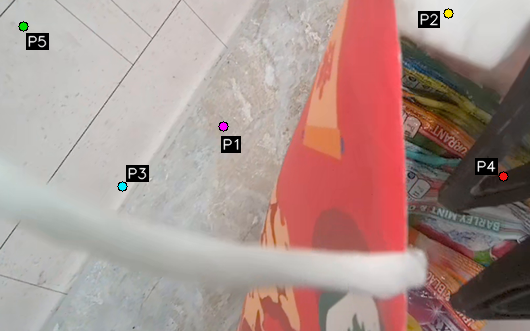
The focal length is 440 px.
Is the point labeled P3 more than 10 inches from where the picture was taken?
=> yes
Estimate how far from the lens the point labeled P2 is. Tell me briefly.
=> Depth: 2.9 inches.
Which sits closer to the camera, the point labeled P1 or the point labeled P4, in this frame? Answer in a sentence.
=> I'd say the point labeled P4.
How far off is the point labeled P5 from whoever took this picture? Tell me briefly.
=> Estimated at 19.0 inches.
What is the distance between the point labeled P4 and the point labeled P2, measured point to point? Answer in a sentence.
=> I'd say 3.7 inches.
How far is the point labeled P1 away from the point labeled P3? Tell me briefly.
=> Around 5.7 inches.
